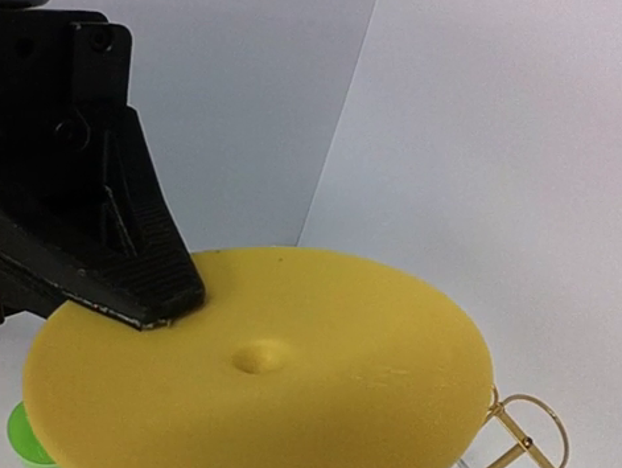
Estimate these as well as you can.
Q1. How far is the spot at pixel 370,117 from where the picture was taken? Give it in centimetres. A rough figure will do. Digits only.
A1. 76

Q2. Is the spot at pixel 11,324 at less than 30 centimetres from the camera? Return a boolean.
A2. False

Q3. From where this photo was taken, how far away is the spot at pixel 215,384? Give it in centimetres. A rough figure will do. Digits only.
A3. 6

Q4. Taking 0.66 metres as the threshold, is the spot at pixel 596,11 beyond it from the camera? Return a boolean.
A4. False

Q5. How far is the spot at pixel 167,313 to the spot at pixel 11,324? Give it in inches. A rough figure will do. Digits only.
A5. 28

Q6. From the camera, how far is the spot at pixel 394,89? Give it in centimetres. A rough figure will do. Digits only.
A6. 70

